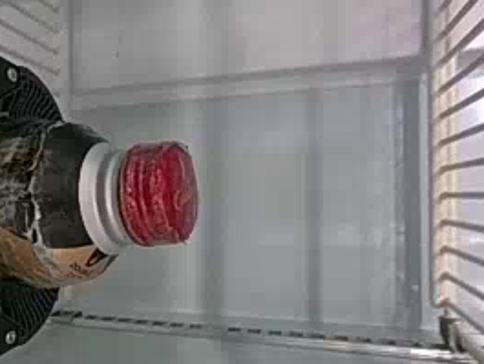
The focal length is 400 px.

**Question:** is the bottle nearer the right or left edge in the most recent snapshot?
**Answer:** left

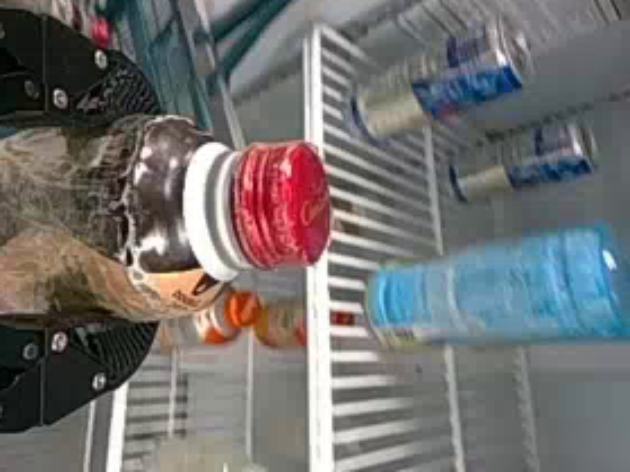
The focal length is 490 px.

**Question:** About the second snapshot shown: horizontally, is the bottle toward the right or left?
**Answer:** right

